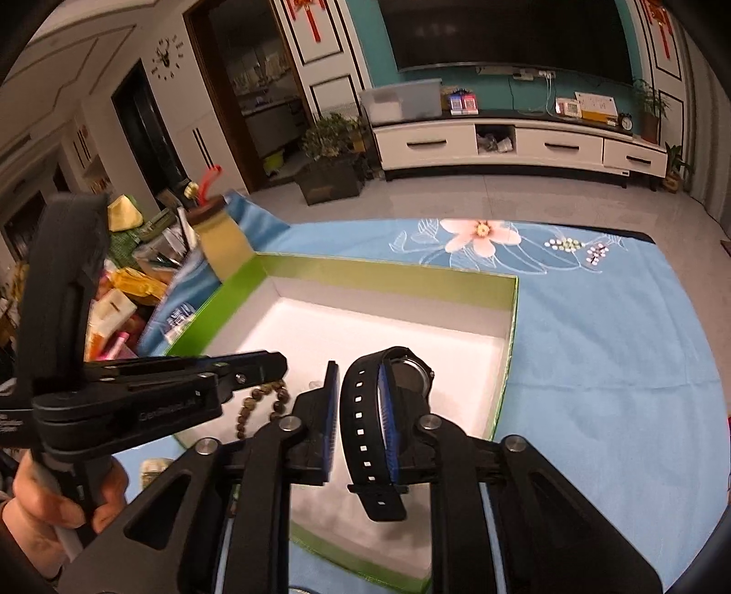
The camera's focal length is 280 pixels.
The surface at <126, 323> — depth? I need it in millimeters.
Approx. 324 millimeters

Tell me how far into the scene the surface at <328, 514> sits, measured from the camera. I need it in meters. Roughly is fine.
Approx. 0.16 meters

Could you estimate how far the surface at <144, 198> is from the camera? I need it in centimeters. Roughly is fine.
Approx. 268 centimeters

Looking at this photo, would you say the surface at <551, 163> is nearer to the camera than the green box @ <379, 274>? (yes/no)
No

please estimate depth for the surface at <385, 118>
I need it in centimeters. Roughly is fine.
Approx. 142 centimeters

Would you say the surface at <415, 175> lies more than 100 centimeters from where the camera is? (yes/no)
Yes

